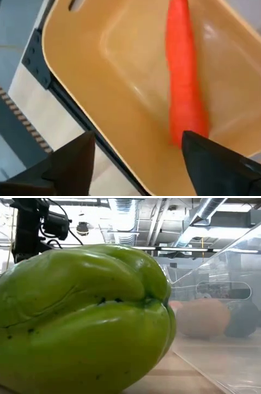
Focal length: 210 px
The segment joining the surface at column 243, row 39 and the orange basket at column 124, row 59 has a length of 5 inches.
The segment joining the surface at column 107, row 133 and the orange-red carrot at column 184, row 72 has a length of 4 inches.
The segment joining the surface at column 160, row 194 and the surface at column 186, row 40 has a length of 5 inches.
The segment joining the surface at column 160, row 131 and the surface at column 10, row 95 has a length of 12 inches.
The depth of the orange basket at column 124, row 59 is 10 inches.
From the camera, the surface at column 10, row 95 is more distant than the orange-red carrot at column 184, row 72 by 7 inches.
